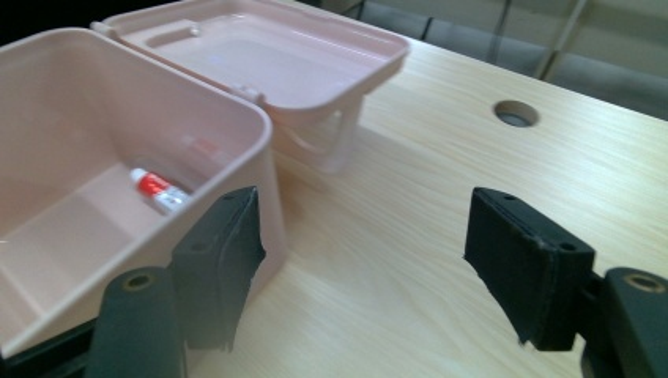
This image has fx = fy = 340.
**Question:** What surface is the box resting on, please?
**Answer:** A light wood-grain tabletop

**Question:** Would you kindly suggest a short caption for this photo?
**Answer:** Robot gripper beside an open pink box

**Question:** Tell me which of the spot at column 263, row 345 and the tube at column 159, row 189 sits nearer to the lens.
**Answer:** The spot at column 263, row 345

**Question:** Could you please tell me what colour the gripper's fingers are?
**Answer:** The gripper's fingers are black.

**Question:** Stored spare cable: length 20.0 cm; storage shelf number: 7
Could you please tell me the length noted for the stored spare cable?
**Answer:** 20.0 cm

